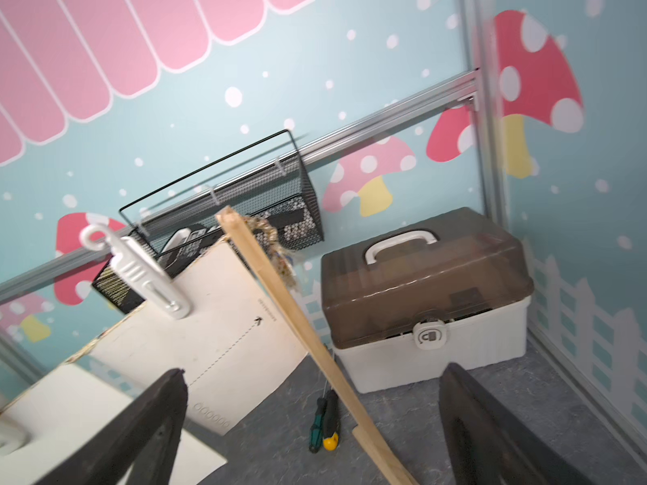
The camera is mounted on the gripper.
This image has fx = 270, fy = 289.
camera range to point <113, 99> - 47.6cm
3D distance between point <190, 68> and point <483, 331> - 66.3cm
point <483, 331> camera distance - 47.7cm
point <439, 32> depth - 44.5cm
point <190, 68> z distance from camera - 46.2cm
